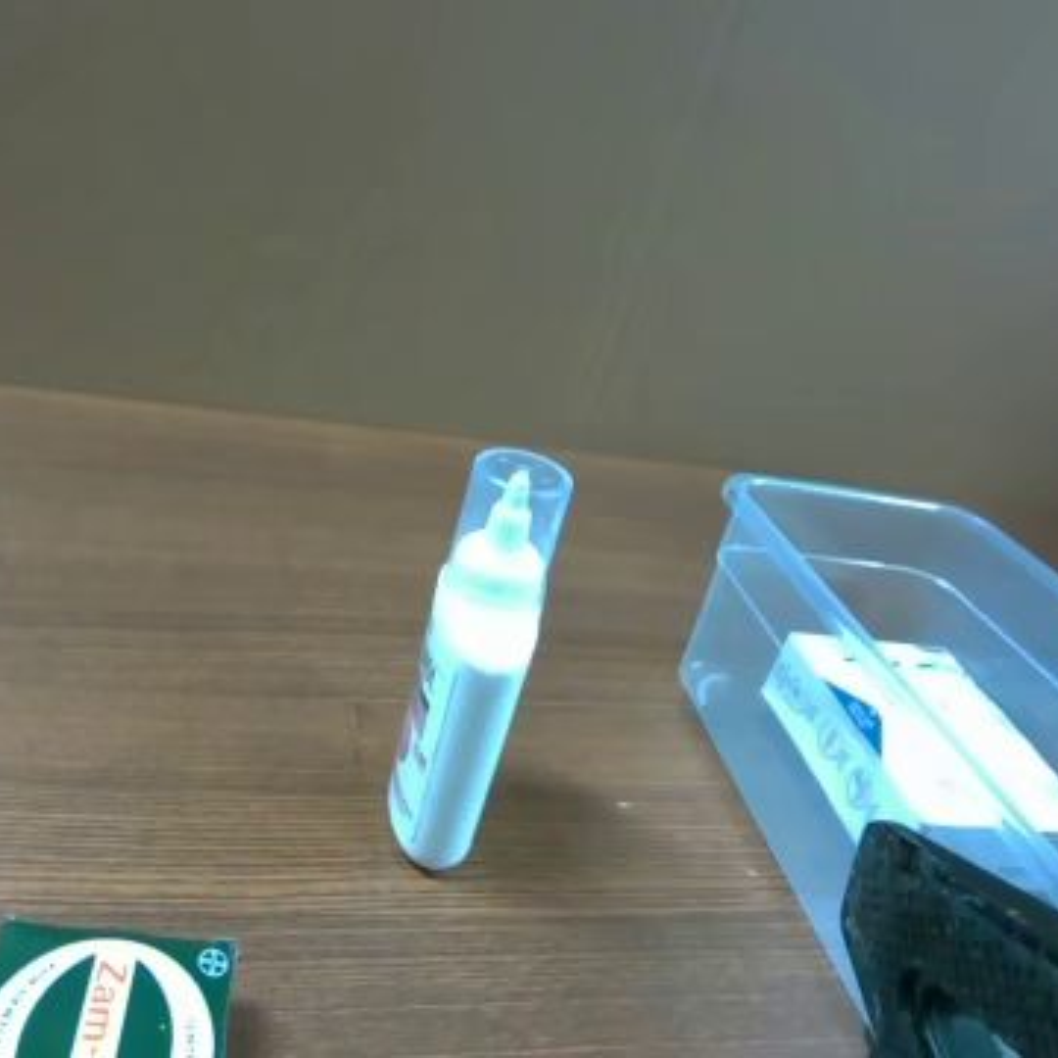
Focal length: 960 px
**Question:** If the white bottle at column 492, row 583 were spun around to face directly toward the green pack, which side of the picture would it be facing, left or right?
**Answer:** left

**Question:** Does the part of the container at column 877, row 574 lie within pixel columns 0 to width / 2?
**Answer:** no

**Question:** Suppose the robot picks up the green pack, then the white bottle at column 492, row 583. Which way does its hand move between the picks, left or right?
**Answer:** right

